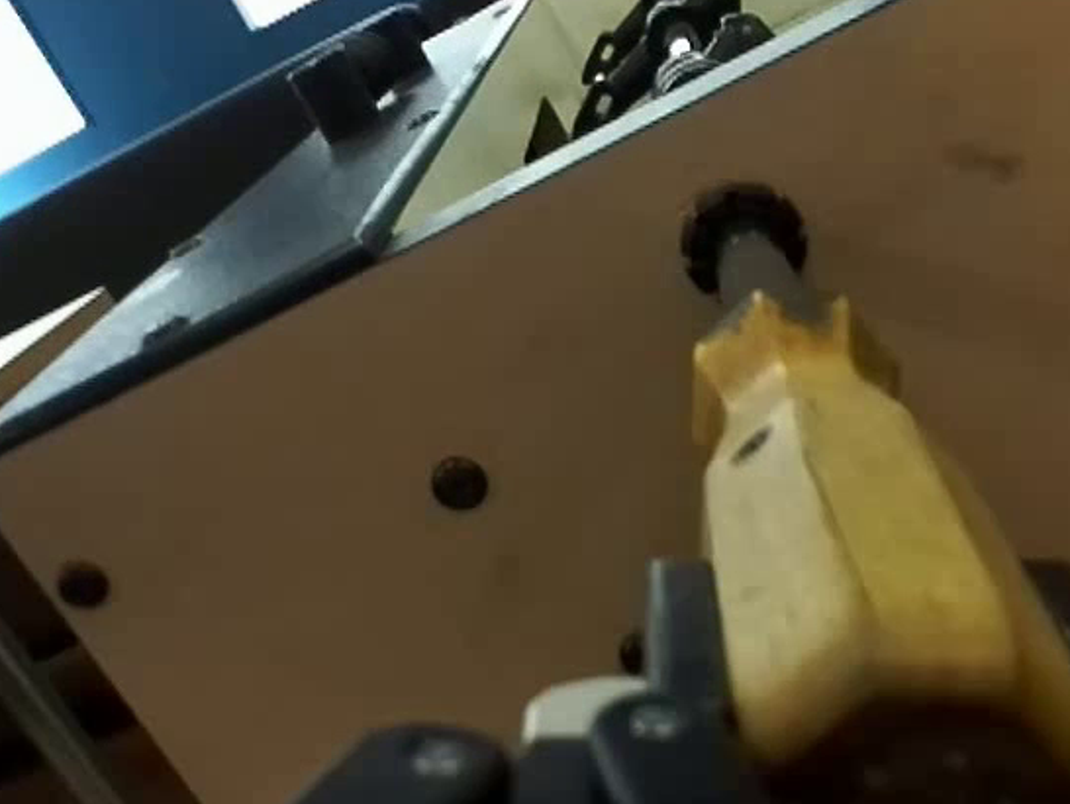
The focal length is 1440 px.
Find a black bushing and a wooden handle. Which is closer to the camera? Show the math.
Black bushing: at (743, 204), depth ~ 32.3 cm
Wooden handle: at (908, 691), depth ~ 12.3 cm
Comparison: 12.3 < 32.3
Answer: wooden handle
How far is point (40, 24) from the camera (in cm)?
365.0
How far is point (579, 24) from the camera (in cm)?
101.1
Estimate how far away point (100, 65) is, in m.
3.69
